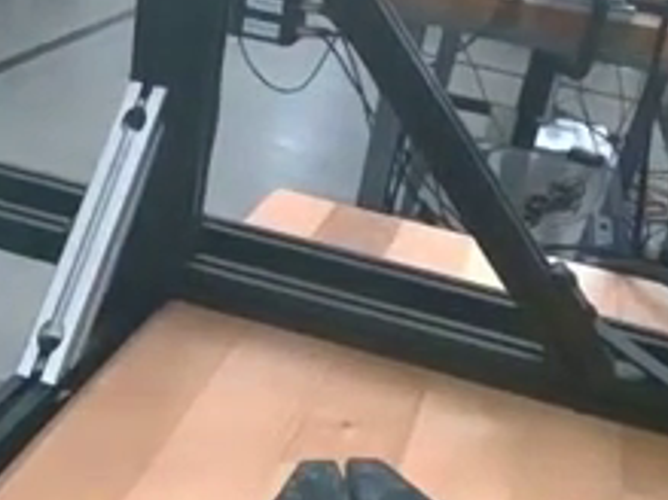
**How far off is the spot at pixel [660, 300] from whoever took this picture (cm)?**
The camera sees the spot at pixel [660, 300] at a depth of 61.2 cm.

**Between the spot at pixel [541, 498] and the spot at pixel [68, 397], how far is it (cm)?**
A straight line from the spot at pixel [68, 397] to the spot at pixel [541, 498] would be 20.4 cm long.

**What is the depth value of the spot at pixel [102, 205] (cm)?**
The camera sees the spot at pixel [102, 205] at a depth of 44.5 cm.

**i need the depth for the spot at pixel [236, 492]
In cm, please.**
Seen from the camera, the spot at pixel [236, 492] lies at a depth of 37.5 cm.

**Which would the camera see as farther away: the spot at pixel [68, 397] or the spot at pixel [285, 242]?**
Between the spot at pixel [68, 397] and the spot at pixel [285, 242], the greater distance from the camera belongs to the spot at pixel [285, 242].

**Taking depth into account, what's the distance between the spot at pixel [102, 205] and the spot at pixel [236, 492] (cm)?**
The actual distance between the spot at pixel [102, 205] and the spot at pixel [236, 492] is close to 14.9 cm.

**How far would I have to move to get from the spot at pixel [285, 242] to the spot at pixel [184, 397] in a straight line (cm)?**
The straight-line distance between the spot at pixel [285, 242] and the spot at pixel [184, 397] is 14.3 cm.

